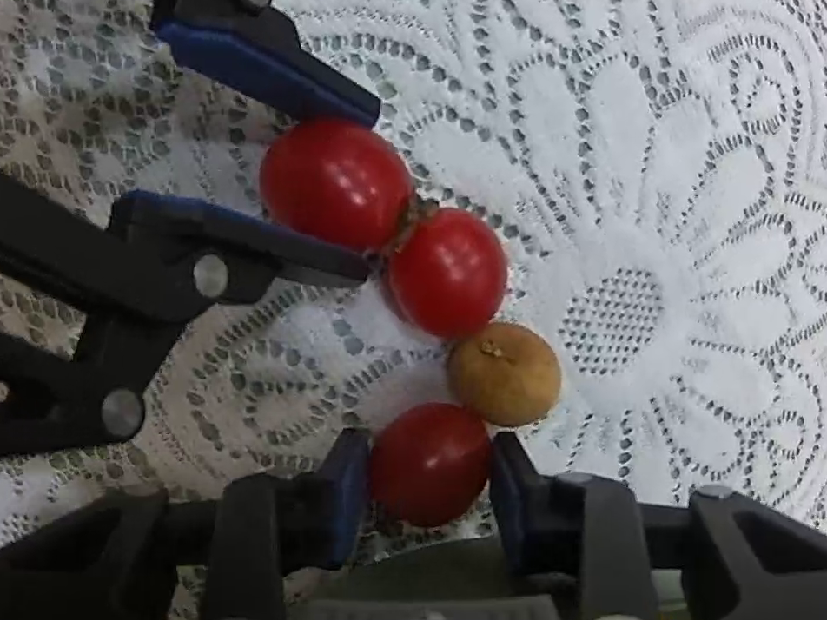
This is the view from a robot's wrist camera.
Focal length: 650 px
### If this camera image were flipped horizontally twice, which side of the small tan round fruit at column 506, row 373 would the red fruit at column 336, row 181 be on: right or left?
Left

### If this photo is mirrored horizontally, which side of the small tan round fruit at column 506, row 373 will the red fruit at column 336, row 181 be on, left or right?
Right

